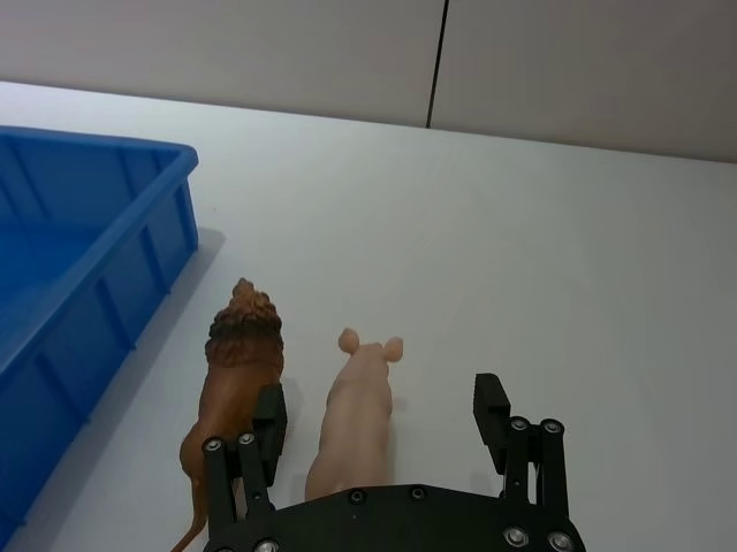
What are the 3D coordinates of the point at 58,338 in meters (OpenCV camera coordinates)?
(-0.130, 0.026, 0.189)

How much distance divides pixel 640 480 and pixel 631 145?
417 millimetres

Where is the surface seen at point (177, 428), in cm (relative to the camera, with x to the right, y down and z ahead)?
(-9.3, 7.5, 22.2)

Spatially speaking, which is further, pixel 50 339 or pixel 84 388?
pixel 84 388

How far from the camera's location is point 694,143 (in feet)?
1.615

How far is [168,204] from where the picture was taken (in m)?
0.273

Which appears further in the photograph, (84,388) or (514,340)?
(514,340)

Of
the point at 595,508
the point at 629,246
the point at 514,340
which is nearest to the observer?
the point at 595,508

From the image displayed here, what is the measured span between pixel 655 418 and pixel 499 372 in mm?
85

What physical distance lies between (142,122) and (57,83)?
158 millimetres

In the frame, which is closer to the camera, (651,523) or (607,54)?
(651,523)

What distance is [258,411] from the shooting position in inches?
6.32

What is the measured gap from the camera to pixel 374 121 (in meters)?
0.532

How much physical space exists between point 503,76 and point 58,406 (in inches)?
19.08

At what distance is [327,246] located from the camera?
1.127ft

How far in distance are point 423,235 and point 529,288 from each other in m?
0.091

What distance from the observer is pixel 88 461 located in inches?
8.10

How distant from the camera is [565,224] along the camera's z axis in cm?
38.4

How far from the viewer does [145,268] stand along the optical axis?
25.8 centimetres

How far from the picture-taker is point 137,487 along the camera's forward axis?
199 mm

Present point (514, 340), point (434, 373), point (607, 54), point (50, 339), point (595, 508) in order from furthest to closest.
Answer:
point (607, 54) → point (514, 340) → point (434, 373) → point (595, 508) → point (50, 339)

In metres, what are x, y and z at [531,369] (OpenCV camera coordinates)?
(0.096, 0.055, 0.265)

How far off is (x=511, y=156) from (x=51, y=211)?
1.357ft
